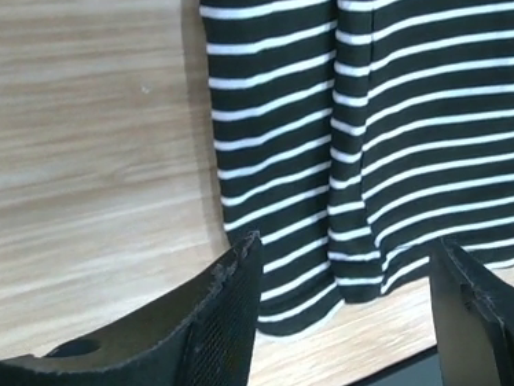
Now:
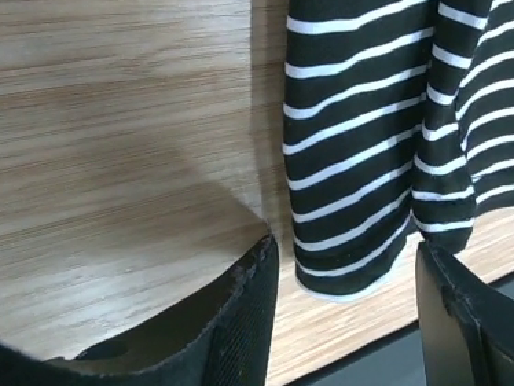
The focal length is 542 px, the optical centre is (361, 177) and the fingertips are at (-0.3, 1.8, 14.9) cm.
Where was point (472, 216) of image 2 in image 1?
[379, 273]
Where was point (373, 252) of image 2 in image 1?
[305, 302]
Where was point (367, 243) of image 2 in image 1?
[298, 295]
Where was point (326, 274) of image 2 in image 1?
[267, 321]
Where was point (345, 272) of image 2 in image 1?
[282, 318]
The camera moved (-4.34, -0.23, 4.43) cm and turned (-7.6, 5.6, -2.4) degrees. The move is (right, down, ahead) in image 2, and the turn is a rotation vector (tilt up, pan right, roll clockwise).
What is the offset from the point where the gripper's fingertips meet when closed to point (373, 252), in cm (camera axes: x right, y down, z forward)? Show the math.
Match in image 1: (305, 302)
Lens distortion: small
Without the rotation = (305, 302) rotated by (7.6, -5.6, 2.4) degrees = (249, 226)
Parallax in x = 249 - 373 = -124 px
Pixels from centre = 249 - 361 = -112 px
Depth = (focal length · move right - pixels from centre · move ahead) / parallax = (542 · (-4.34) - (-112) · 4.43) / (-124) = (-2352.28 - (-496.16)) / (-124) = -1856.12 / (-124) = 15.0 cm
Right of the camera = (x - centre x) · depth / focal length = (373 - 361) · 15.0 / 542 = 0.3 cm
Down from the camera = (y - centre y) · depth / focal length = (252 - 177) · 15.0 / 542 = 2.1 cm
From the fingertips = (right, down, depth) - fingertips = (0.3, 2.1, 15.0) - (-0.3, 1.8, 14.9) = (0.6, 0.3, 0.1) cm
Between the fingers? yes
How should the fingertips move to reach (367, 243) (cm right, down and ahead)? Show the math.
Match in image 1: (298, 295)
Lens distortion: small
Without the rotation = (298, 295) rotated by (7.6, -5.6, 2.4) degrees = (242, 219)
Parallax in x = 242 - 367 = -125 px
Pixels from centre = 242 - 361 = -119 px
Depth = (focal length · move right - pixels from centre · move ahead) / parallax = (542 · (-4.34) - (-119) · 4.43) / (-125) = (-2352.28 - (-527.17)) / (-125) = -1825.11 / (-125) = 14.6 cm
Right of the camera = (x - centre x) · depth / focal length = (367 - 361) · 14.6 / 542 = 0.2 cm
Down from the camera = (y - centre y) · depth / focal length = (243 - 177) · 14.6 / 542 = 1.8 cm
From the fingertips = (right, down, depth) - fingertips = (0.2, 1.8, 14.6) - (-0.3, 1.8, 14.9) = (0.5, 0.0, -0.3) cm
Between the fingers? yes
